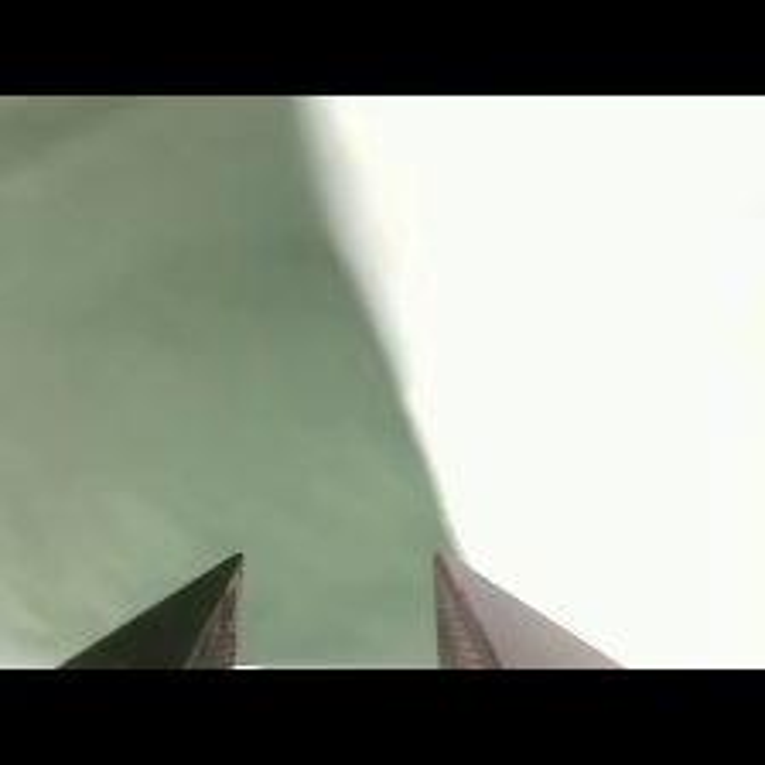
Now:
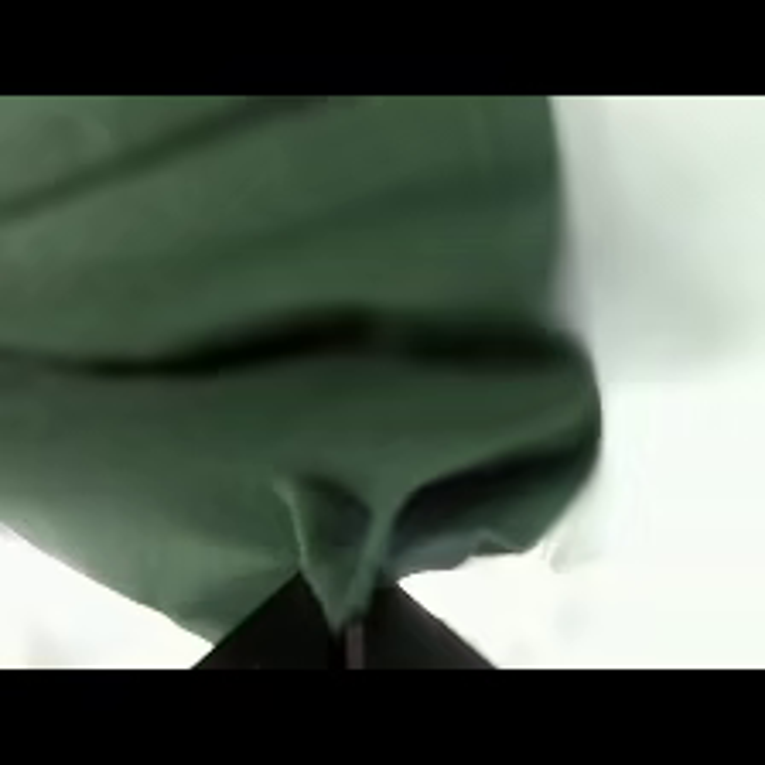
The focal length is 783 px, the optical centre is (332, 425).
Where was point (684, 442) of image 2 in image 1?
[453, 289]
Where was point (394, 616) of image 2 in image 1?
on the gripper
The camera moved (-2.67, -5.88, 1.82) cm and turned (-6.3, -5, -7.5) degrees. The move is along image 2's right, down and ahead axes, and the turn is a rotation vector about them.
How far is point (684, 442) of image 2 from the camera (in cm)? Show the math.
Match in image 1: (453, 289)
Lens distortion: small
With the camera's turn undone = (453, 289) rotated by (6.3, 5, 7.5) degrees = (551, 217)
Parallax in y = 217 - 442 = -225 px
Pixels from centre = 217 - 425 = -208 px
Depth = (focal length * move down - pixels from centre * move ahead) / parallax = (783 * (-5.88) - (-208) * 1.82) / (-225) = (-4604.04 - (-378.56)) / (-225) = -4225.48 / (-225) = 18.8 cm
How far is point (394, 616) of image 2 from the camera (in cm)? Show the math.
Match in image 1: it moves with the camera, so can't triangulate
Depth by eye ≈ 15.4 cm
